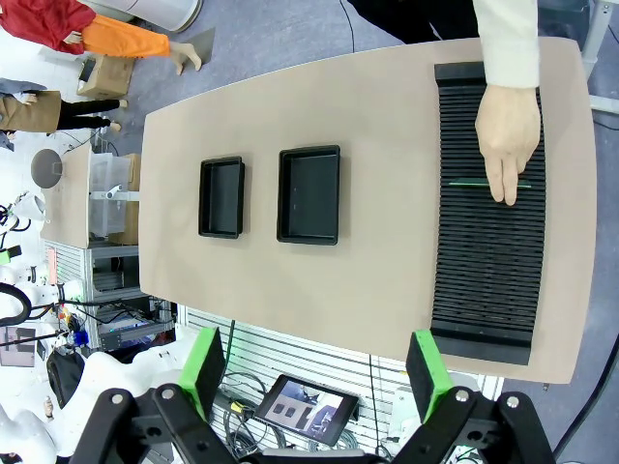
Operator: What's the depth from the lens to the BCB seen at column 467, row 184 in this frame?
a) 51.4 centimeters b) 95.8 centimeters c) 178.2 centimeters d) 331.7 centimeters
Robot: a
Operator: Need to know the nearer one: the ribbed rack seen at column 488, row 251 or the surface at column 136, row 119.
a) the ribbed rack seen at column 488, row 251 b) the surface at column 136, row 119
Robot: a
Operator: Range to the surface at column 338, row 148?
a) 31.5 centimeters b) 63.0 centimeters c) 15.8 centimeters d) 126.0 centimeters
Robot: b
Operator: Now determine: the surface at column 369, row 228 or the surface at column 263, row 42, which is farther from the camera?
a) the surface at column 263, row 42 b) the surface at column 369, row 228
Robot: a
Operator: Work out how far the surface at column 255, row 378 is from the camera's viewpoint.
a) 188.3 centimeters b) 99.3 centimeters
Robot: b
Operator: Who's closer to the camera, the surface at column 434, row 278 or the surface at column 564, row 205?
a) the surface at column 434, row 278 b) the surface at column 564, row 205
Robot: b
